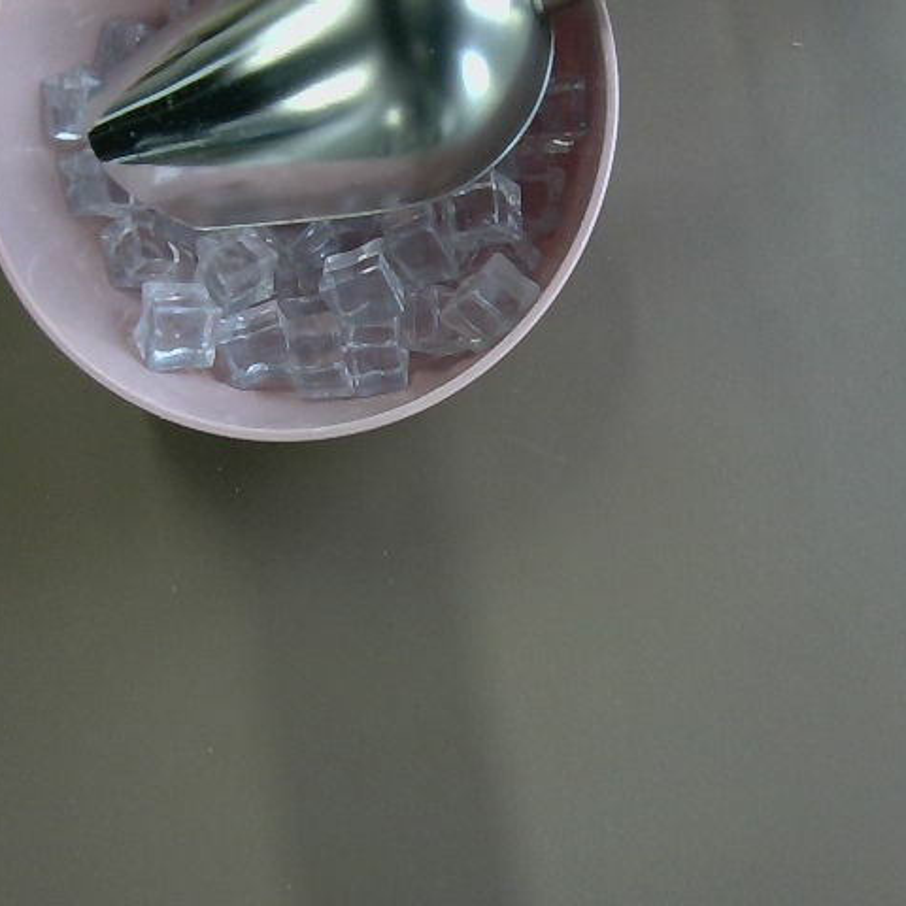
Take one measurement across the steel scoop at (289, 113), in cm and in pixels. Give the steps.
Real size ~ 14.7 cm
Edges: (93, 113), (533, 113)
Size in pixels = 533 - 93 = 440 px
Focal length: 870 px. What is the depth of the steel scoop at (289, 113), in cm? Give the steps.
Depth = focal length * real size / size in pixels = 870 * 14.7 / 440 = 29.1 cm
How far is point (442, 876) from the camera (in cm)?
35.9
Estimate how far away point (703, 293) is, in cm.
35.3
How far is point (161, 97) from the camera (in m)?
0.277
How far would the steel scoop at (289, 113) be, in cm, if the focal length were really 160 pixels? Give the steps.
Depth = focal length * real size / size in pixels = 160 * 14.7 / 440 = 5.3 cm
